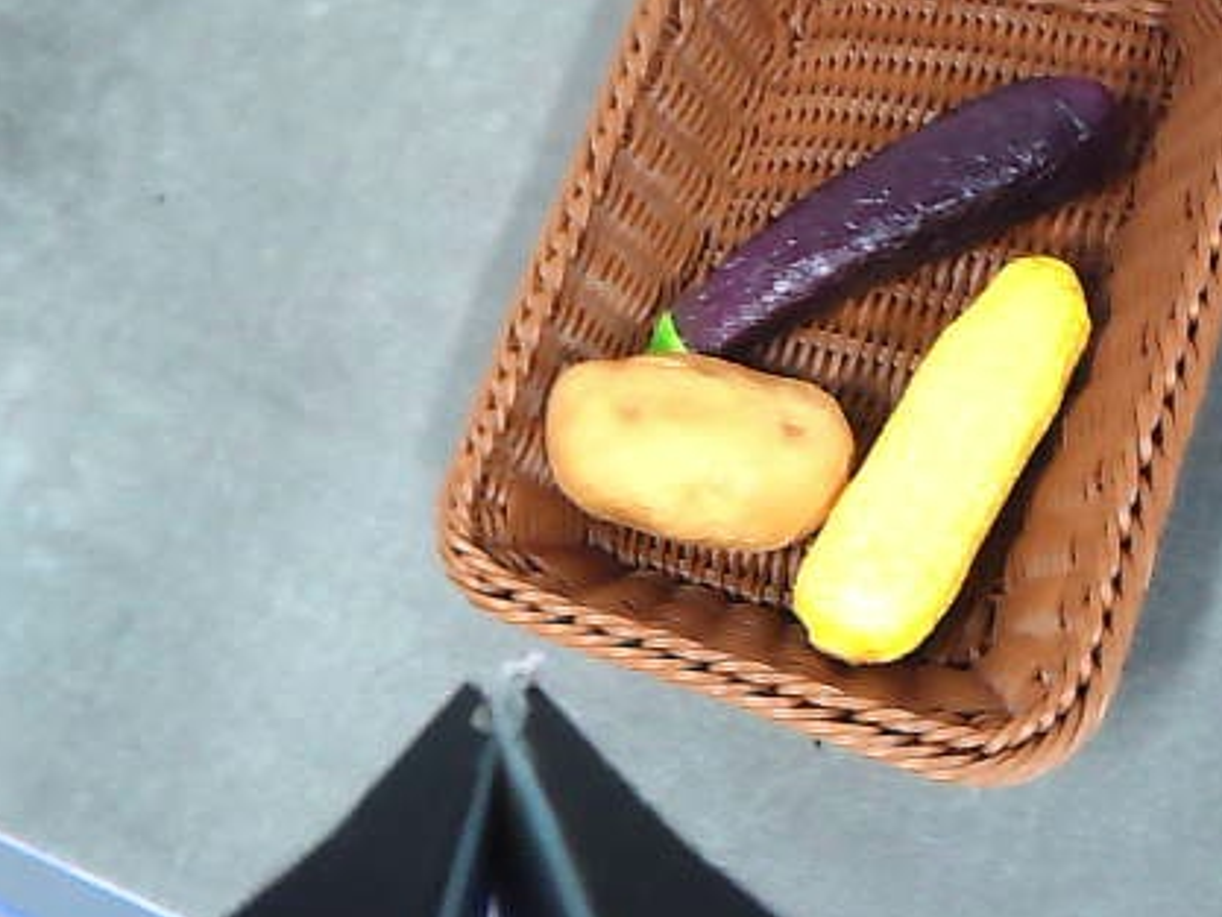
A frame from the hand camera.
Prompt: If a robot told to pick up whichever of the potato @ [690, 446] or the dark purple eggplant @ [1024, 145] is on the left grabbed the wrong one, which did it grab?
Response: the dark purple eggplant

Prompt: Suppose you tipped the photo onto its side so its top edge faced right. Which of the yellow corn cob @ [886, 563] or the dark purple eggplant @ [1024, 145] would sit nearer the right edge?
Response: the dark purple eggplant

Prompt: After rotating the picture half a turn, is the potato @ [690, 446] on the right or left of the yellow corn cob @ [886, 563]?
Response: right

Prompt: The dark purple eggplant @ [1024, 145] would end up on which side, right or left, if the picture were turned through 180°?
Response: left

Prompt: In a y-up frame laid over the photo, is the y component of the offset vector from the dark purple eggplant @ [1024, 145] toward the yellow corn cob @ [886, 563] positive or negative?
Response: negative

